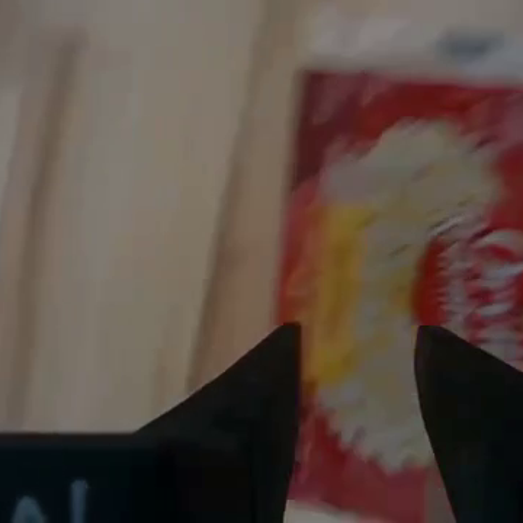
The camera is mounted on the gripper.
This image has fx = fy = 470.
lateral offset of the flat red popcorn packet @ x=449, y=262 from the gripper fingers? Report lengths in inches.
right: 1.4 inches
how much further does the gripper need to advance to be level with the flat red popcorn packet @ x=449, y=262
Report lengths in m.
0.061 meters
